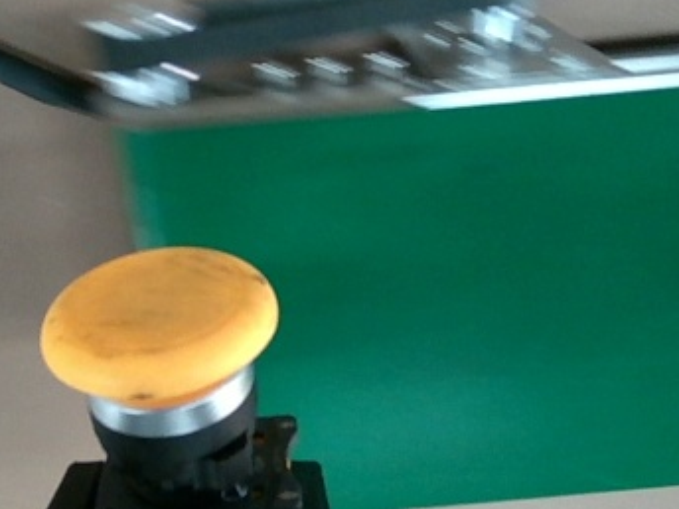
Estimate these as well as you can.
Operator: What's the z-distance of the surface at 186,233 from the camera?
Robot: Depth: 21.1 centimetres.
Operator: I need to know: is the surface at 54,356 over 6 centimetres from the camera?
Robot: yes
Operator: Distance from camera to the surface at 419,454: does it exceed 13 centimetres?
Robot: yes
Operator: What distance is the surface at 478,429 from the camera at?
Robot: 25.8 centimetres.
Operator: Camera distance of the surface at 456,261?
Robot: Its depth is about 22.5 centimetres.
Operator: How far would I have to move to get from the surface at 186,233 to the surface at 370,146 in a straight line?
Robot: Close to 5.6 centimetres.
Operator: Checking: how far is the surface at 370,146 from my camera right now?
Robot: About 20.3 centimetres from the camera.
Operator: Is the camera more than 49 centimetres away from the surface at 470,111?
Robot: no
